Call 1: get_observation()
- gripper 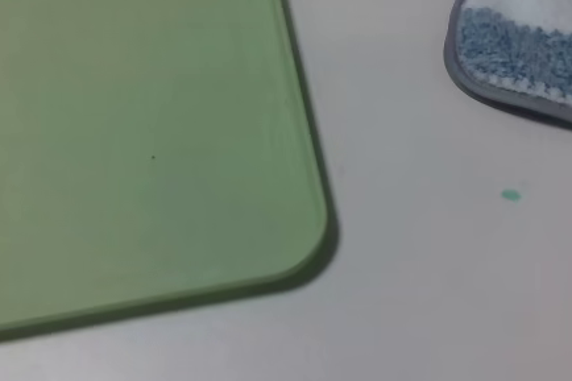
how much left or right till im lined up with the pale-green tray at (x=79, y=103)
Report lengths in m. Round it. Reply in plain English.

About 0.11 m to the left.

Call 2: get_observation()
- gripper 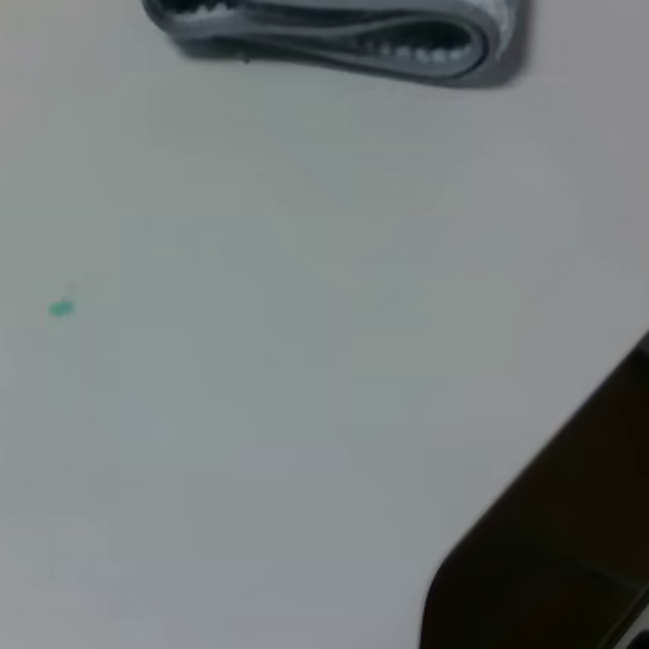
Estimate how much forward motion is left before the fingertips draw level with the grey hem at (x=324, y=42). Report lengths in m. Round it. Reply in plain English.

0.37 m along the approach axis.

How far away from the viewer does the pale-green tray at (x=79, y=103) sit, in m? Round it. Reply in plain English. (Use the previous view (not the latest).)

The pale-green tray at (x=79, y=103) sits about 0.45 m away.

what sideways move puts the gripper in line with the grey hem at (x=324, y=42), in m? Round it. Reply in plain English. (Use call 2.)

I'd say 0.03 m to the right.

